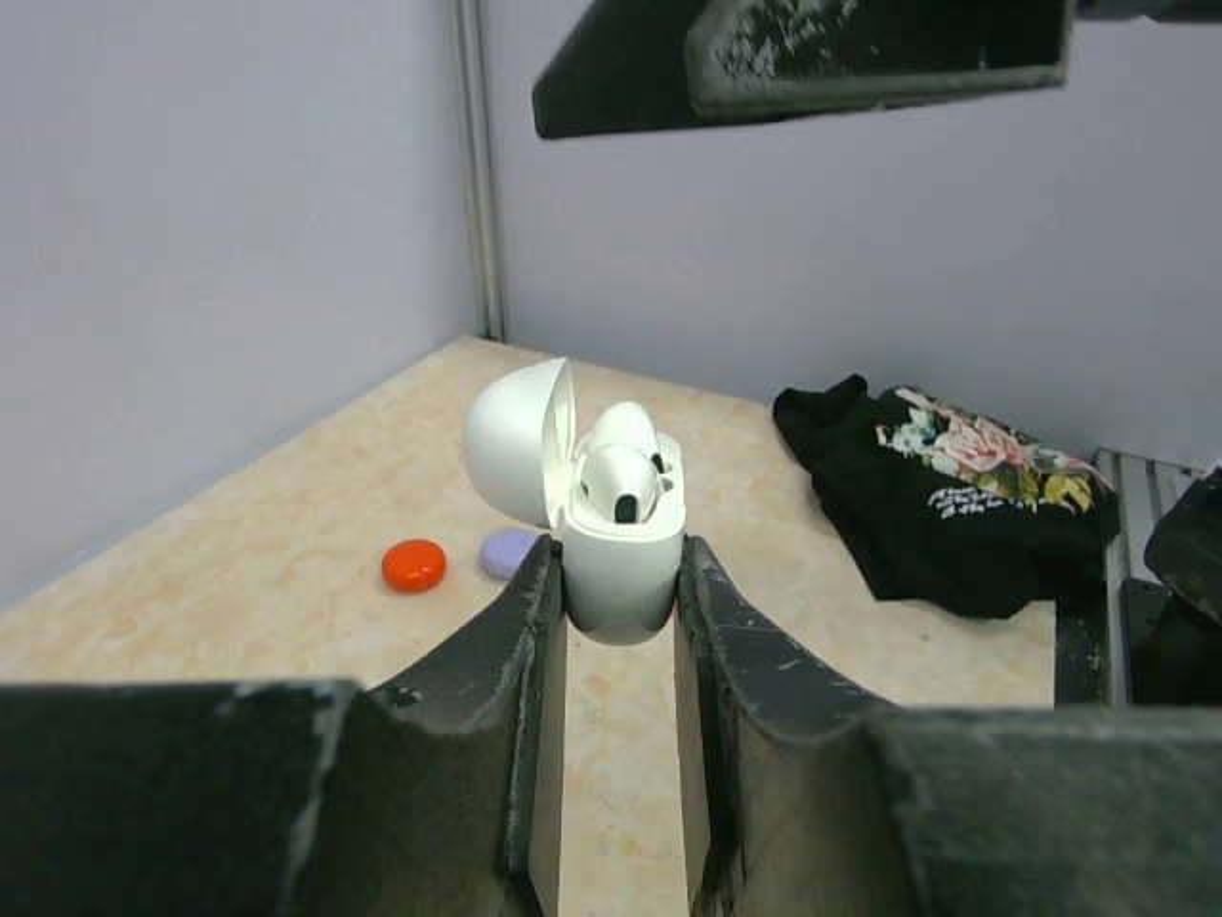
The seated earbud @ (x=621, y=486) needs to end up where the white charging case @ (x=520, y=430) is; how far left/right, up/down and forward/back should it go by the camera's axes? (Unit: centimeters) 1.6 centimeters to the left, 0.9 centimeters up, 0.1 centimeters forward.
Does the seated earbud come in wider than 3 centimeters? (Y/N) N.
